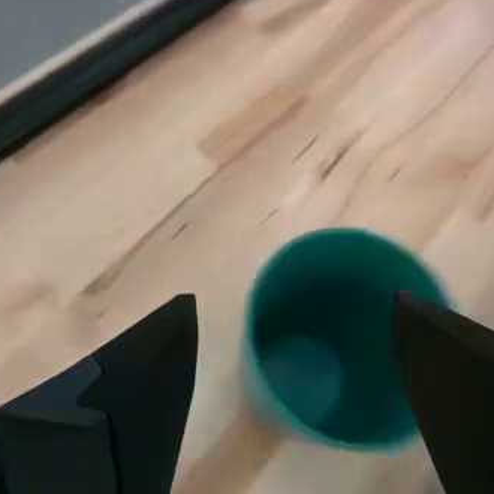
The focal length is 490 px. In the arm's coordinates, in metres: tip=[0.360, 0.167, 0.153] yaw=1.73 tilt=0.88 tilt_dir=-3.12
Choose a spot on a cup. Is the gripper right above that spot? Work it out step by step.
Cup: pixel (319, 367)
Spot straight below the gripper: (217, 421)
Offset right in the image ~ 0.054 m
Offset up in the image ~ 0.028 m
Image right, in the arm's axes = (cos(yaw), sin(yaw)) = (cos(1.73), sin(1.73)) = (-0.159, 0.987)
Image up, in the arm's axes = (-sin(yaw), cos(yaw)) = (-0.987, -0.159)
Move = offset right * image right + offset up * image up = 0.054 * (-0.159, 0.987) + 0.028 * (-0.987, -0.159) = (-0.036, 0.049) m
Target = tip + move = (0.360, 0.167) + (-0.036, 0.049) = (0.324, 0.216) m
Distance to move = sqrt((-0.036)**2 + 0.049**2) = 0.061 m
Lined up (within 0.02 m)? 0.061 >= 0.02, so no
